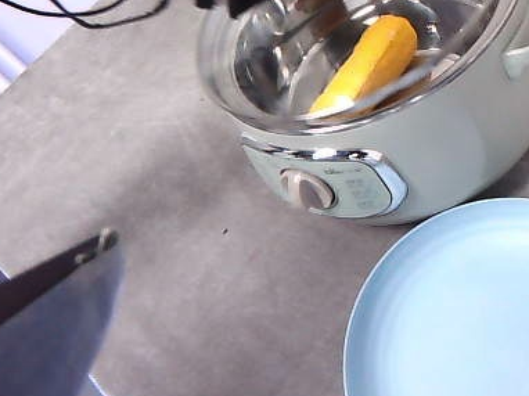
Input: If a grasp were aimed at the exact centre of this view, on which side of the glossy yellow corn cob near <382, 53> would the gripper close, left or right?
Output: left
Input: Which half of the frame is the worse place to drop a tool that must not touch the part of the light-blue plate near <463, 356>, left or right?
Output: right
